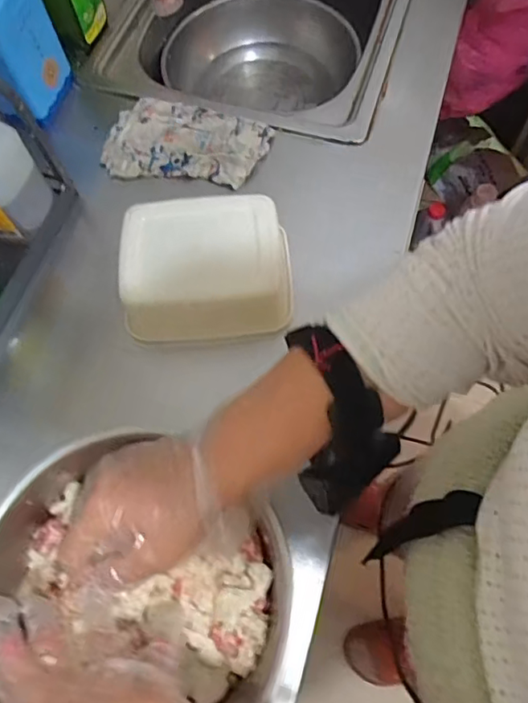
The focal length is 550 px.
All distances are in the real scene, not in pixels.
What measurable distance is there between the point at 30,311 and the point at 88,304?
2.99 inches

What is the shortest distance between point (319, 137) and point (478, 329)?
0.464m

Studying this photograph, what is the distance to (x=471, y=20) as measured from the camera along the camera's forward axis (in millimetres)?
968

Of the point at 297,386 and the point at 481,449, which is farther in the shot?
the point at 481,449

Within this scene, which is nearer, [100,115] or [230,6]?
[100,115]

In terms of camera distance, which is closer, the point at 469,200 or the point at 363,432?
the point at 363,432

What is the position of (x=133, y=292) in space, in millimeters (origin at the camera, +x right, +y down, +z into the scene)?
(-132, -61, 545)

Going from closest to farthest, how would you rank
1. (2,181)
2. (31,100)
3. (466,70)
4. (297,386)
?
(297,386), (2,181), (31,100), (466,70)

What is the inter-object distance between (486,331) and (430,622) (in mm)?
204

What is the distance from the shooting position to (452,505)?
1.309ft

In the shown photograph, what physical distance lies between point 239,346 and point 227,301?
0.264 ft

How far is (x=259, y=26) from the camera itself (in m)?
0.958

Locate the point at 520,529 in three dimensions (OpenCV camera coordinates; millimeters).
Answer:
(114, 78, 258)

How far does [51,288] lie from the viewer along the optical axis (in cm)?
73.0

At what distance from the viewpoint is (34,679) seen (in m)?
0.344

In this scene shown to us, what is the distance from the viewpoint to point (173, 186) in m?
0.694

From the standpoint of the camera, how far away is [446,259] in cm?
33.0

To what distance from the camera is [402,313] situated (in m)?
0.332

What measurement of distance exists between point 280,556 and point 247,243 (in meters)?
0.298

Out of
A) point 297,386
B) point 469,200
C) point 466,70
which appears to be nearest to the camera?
point 297,386

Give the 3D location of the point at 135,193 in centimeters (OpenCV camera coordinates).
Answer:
(-17.4, -21.5, 71.7)

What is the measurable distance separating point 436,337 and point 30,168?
0.485 meters

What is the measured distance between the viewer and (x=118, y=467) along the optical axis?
14.52 inches
